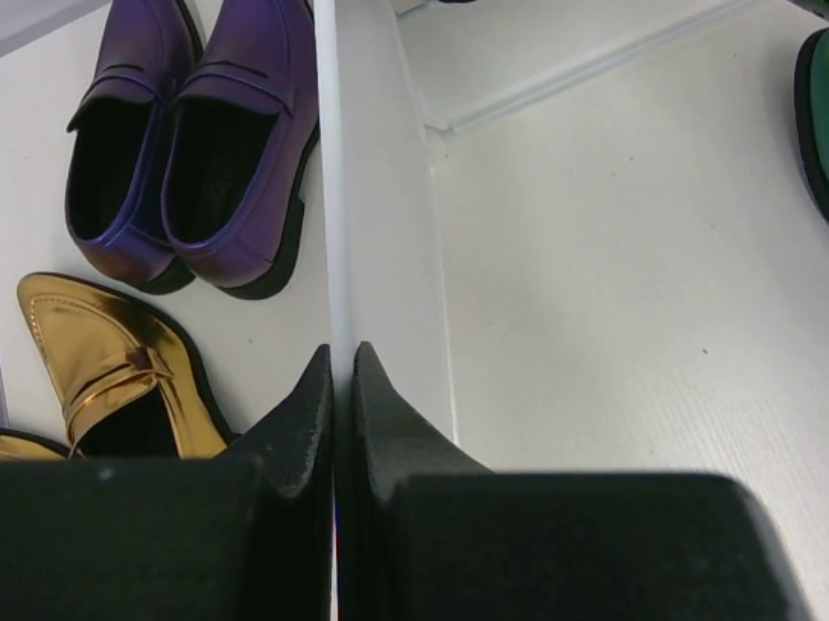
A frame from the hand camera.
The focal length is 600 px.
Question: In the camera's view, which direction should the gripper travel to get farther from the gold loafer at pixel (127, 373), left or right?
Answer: Right.

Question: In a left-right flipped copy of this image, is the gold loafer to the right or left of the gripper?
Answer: Right.

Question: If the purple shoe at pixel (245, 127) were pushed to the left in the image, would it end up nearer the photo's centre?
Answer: No.

